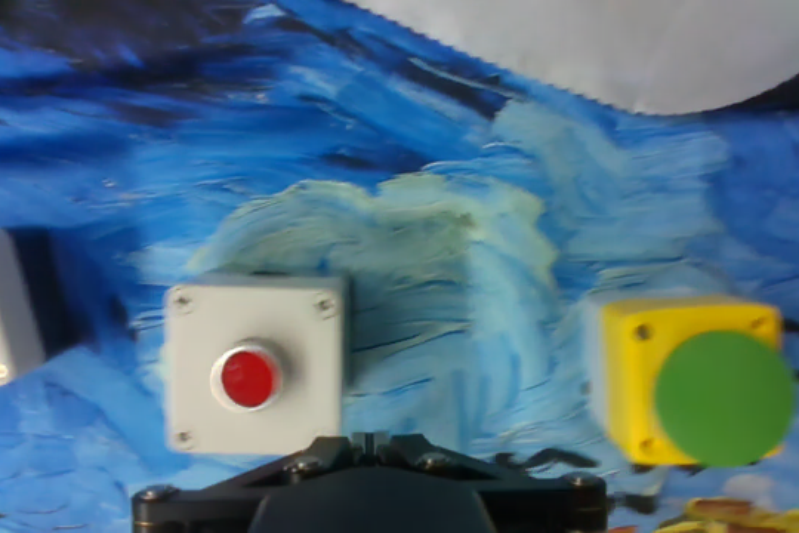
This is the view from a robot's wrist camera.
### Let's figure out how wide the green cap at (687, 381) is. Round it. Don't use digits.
Six centimetres

